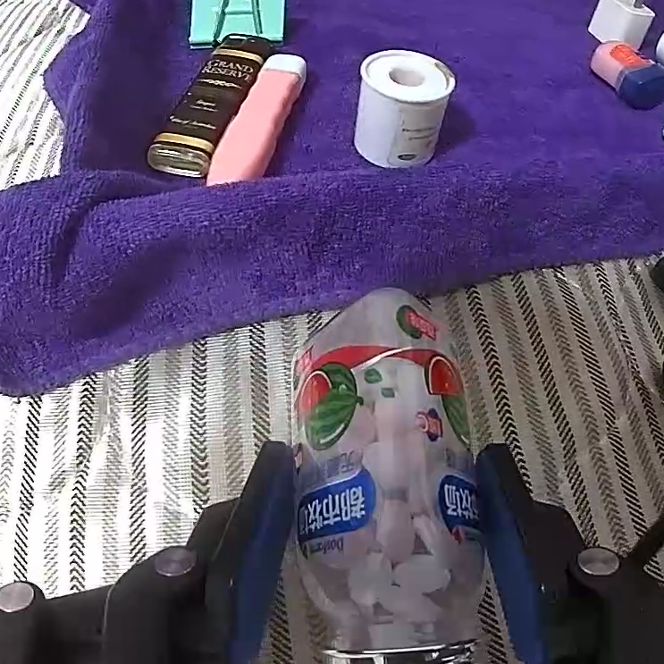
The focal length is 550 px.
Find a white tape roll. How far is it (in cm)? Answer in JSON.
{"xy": [403, 109], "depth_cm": 15.9}
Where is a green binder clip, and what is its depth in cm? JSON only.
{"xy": [239, 11], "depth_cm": 20.4}
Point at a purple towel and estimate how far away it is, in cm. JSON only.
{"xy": [394, 216], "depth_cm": 13.4}
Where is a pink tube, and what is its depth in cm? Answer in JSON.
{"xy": [257, 118], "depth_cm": 16.9}
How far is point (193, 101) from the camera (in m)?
0.17
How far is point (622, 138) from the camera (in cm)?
21.5
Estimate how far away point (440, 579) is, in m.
0.08
